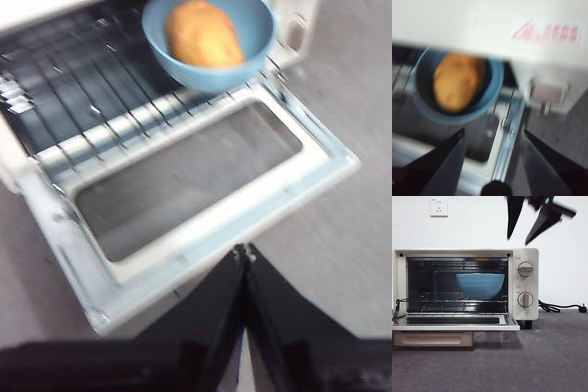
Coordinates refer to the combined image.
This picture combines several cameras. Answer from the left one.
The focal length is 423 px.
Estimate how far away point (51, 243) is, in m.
0.378
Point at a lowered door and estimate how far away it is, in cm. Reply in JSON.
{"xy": [218, 219], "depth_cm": 39.0}
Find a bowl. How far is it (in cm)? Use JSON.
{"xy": [218, 78], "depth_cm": 38.4}
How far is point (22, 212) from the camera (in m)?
0.421
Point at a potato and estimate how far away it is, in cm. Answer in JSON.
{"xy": [204, 33], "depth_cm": 39.0}
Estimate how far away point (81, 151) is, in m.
0.416
